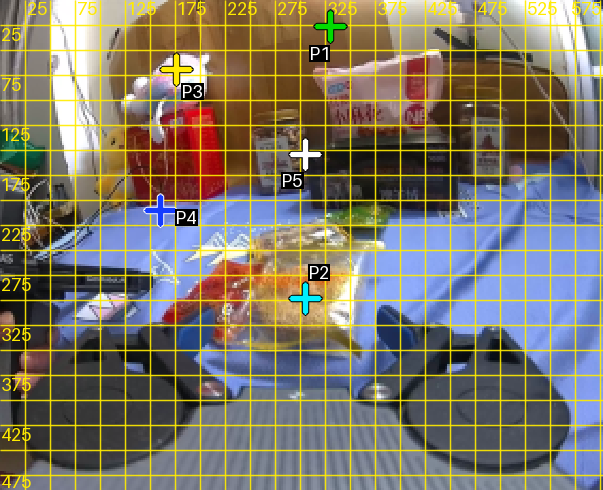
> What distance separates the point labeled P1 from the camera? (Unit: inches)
16.7 inches
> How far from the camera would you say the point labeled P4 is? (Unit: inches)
19.8 inches
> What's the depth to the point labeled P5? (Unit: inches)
14.5 inches
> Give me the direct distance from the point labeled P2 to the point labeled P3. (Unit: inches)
20.6 inches
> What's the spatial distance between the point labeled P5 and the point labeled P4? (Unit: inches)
12.2 inches
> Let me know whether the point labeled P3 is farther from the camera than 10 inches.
Yes
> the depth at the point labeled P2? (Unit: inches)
6.6 inches
